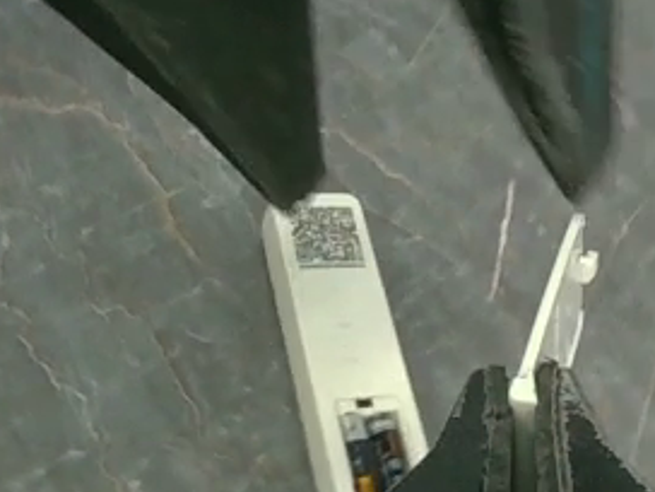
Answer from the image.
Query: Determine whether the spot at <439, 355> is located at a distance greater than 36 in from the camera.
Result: Nope
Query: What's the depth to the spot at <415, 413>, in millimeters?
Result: 359 mm
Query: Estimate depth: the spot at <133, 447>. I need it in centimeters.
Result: 35.1 cm
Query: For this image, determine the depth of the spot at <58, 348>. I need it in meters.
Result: 0.365 m
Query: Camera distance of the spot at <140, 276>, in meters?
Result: 0.390 m
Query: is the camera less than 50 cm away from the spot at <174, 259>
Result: Yep
